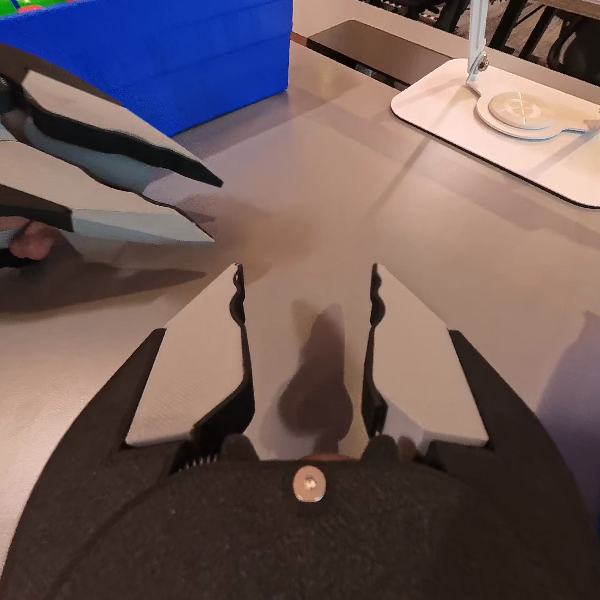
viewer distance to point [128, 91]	22 cm
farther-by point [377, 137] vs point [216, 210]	4 cm
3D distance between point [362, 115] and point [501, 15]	310 cm
